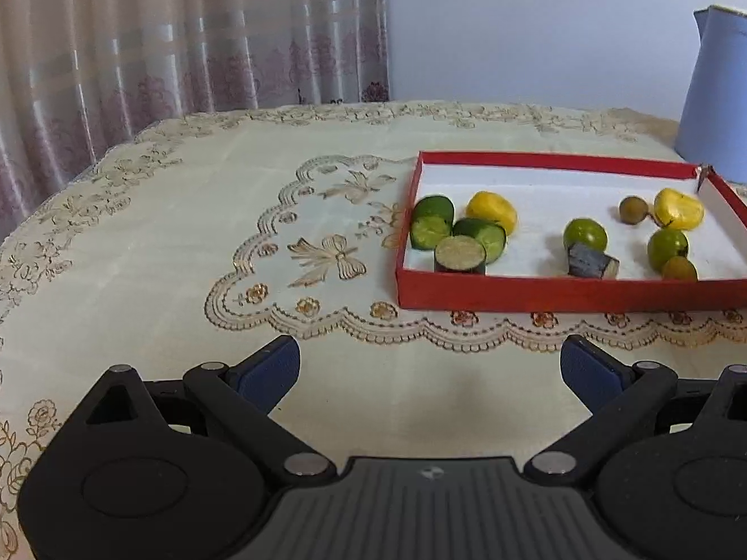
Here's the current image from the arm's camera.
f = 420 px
Input: To blur out the light blue kettle for privacy, which half of the image should I blur, left or right?
Output: right
Input: If you cut the photo vertically between the small brown round fruit at (633, 208) and the yellow fruit at (486, 205), would the yellow fruit at (486, 205) be on the left-hand piece?
Output: yes
Input: Horizontally in the camera view, the space between the yellow fruit at (486, 205) and the light blue kettle lies on which side of the light blue kettle, left or right?
Output: left
